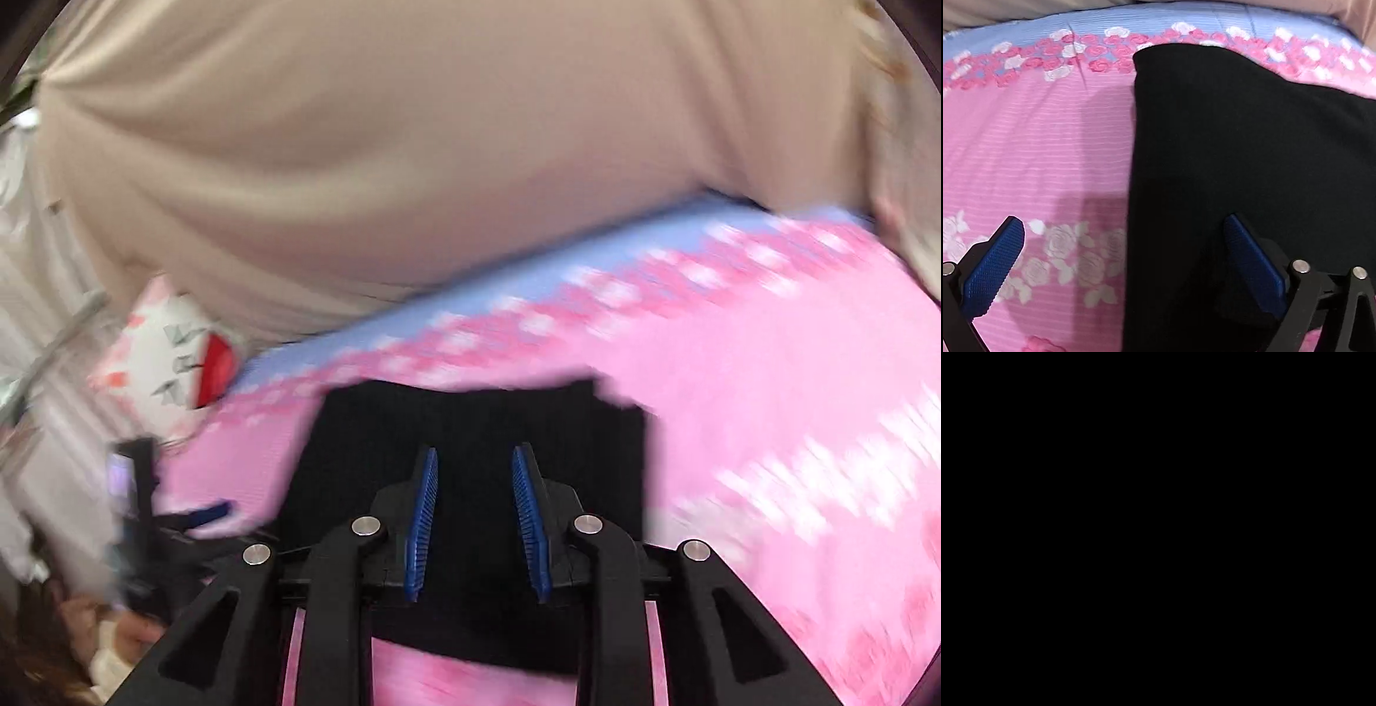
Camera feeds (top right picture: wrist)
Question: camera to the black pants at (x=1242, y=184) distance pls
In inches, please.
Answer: 5.6

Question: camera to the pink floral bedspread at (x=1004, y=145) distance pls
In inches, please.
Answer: 7.8

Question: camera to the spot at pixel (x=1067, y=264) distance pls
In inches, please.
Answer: 6.0

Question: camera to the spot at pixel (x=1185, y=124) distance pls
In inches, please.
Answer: 6.2

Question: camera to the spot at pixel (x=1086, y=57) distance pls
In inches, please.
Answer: 10.9

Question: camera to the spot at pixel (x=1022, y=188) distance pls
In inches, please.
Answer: 7.0

